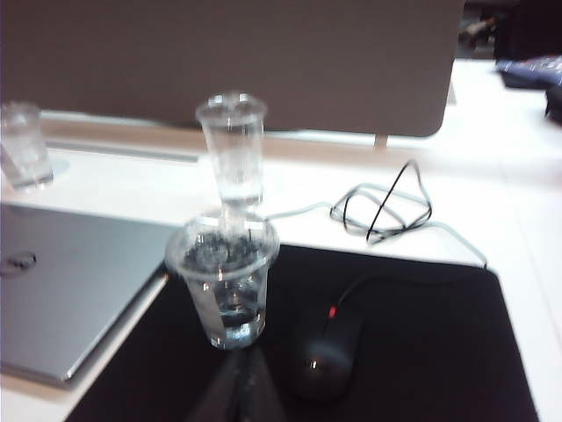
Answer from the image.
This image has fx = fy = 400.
| the laptop at [75, 268] lateral side | left |
